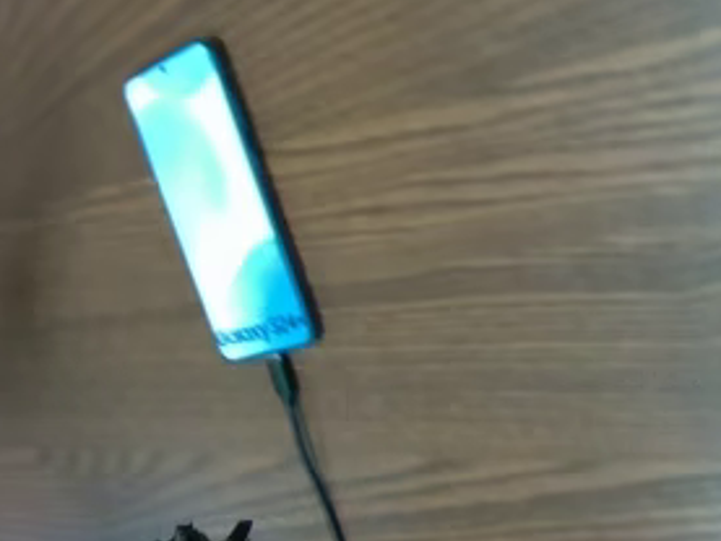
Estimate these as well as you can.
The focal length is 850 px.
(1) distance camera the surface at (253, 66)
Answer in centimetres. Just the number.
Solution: 42.1
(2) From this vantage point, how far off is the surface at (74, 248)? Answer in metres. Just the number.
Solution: 0.560
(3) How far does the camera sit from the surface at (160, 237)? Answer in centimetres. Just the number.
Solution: 50.2
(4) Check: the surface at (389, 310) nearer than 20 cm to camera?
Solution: no
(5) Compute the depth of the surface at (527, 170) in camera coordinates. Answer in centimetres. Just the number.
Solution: 33.8
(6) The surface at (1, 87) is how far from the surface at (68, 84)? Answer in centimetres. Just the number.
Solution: 6.9
